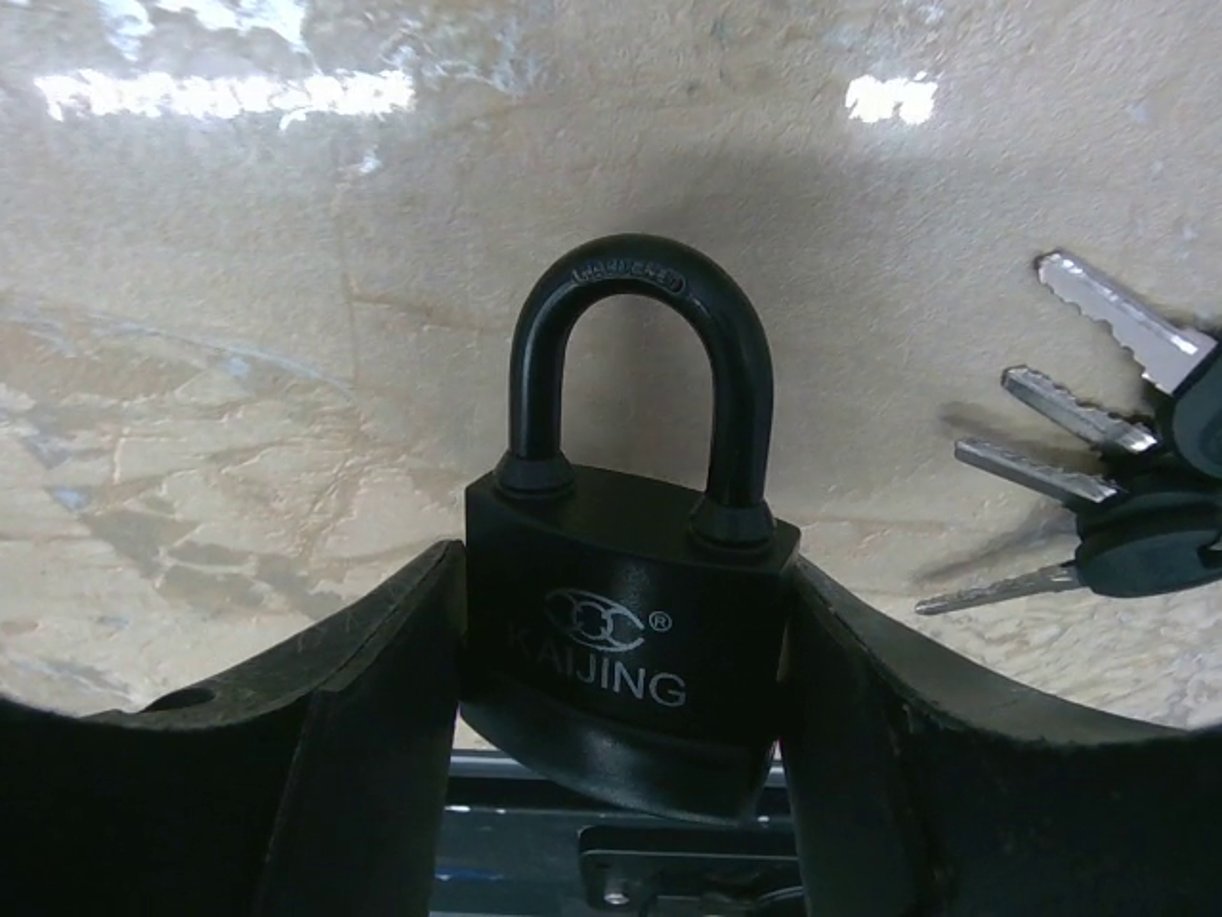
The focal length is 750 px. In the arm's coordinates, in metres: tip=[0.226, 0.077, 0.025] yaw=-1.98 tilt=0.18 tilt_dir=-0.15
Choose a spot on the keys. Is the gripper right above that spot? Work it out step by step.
Keys: at (1146, 535)
Going straight down, the gripper lands at: (619, 560)
Offset right in the image ≈ 0.101 m
Offset up in the image ≈ 0.009 m
Image right, in the arm's axes = (cos(yaw), sin(yaw)) = (cos(-1.98), sin(-1.98)) = (-0.398, -0.917)
Image up, in the arm's axes = (-sin(yaw), cos(yaw)) = (0.917, -0.398)
Move = offset right × image right + offset up × image up = 0.101 × (-0.398, -0.917) + 0.009 × (0.917, -0.398) = (-0.032, -0.096) m
Target = tip + move = (0.226, 0.077) + (-0.032, -0.096) = (0.194, -0.019) m
Length of the move = √((-0.032)² + (-0.096)²) = 0.101 m
Lined up (within 0.02 m)? 0.101 ≥ 0.02, so no
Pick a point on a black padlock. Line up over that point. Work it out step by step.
Black padlock: at (629, 575)
Going straight down, the gripper lands at: (619, 560)
Offset right in the image ≈ 0.003 m
Offset up in the image ≈ 0.029 m
Image right, in the arm's axes = (cos(yaw), sin(yaw)) = (cos(-1.98), sin(-1.98)) = (-0.398, -0.917)
Image up, in the arm's axes = (-sin(yaw), cos(yaw)) = (0.917, -0.398)
Move = offset right × image right + offset up × image up = 0.003 × (-0.398, -0.917) + 0.029 × (0.917, -0.398) = (0.025, -0.014) m
Target = tip + move = (0.226, 0.077) + (0.025, -0.014) = (0.251, 0.063) m
Length of the move = √(0.025² + (-0.014)²) = 0.029 m
Lined up to begin with (within 0.02 m)? 0.029 ≥ 0.02, so no
